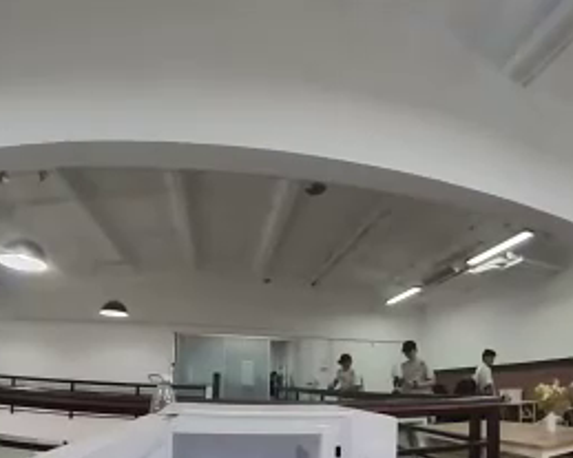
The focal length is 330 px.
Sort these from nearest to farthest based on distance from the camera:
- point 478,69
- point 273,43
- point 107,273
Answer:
1. point 273,43
2. point 478,69
3. point 107,273

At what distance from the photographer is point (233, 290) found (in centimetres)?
476.6

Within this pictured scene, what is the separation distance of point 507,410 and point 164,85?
5797 millimetres

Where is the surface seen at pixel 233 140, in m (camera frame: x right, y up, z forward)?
(-0.244, 0.426, 1.638)

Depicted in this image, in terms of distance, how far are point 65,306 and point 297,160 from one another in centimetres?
418.9

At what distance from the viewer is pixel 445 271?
16.171ft

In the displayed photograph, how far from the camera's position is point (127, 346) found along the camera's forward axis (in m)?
4.093

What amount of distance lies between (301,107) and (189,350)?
3.725m

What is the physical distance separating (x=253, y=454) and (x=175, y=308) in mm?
4125

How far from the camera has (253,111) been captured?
5.657 ft

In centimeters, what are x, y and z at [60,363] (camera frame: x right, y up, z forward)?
(-314.4, -169.3, 374.4)

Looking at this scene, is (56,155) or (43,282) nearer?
(56,155)

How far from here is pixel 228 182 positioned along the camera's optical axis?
3.437 metres

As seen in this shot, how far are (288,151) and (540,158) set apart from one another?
185.8 centimetres

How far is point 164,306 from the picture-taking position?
4.443m

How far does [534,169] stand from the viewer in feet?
7.017

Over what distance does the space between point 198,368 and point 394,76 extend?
4.076 meters

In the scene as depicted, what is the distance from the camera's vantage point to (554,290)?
451.5 cm

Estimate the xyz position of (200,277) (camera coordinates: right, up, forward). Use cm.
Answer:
(-124.1, -66.8, 473.0)

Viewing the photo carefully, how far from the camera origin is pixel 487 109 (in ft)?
7.186

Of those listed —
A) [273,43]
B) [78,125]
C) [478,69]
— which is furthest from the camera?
[478,69]

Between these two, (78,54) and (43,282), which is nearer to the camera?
(78,54)
